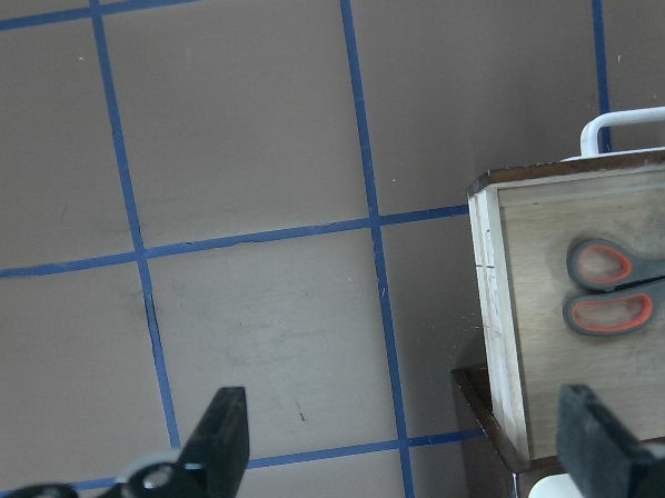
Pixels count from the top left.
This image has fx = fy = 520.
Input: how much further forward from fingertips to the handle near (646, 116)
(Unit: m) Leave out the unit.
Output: 0.247
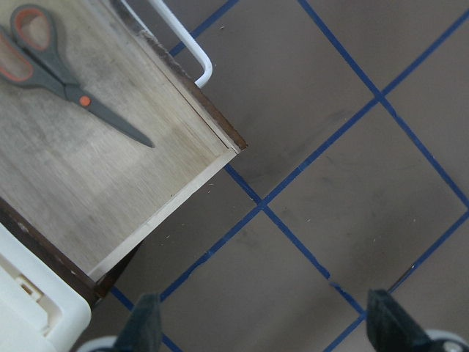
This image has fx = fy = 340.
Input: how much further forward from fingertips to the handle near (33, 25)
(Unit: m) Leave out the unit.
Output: 0.203
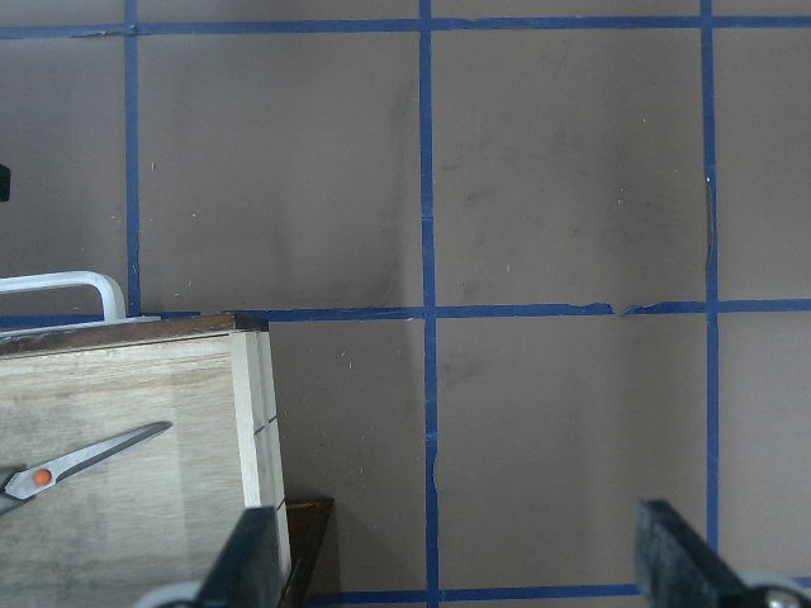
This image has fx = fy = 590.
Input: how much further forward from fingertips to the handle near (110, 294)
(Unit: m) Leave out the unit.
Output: 0.272
